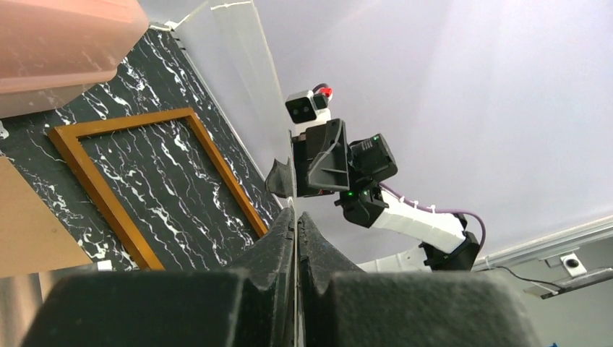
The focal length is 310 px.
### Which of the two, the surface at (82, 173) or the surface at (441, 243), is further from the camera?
The surface at (441, 243)

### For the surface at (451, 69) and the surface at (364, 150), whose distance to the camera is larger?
The surface at (451, 69)

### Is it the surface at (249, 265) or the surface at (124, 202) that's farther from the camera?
The surface at (124, 202)

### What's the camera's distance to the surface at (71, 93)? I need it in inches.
16.1 in

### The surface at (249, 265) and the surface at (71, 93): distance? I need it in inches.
18.1 in

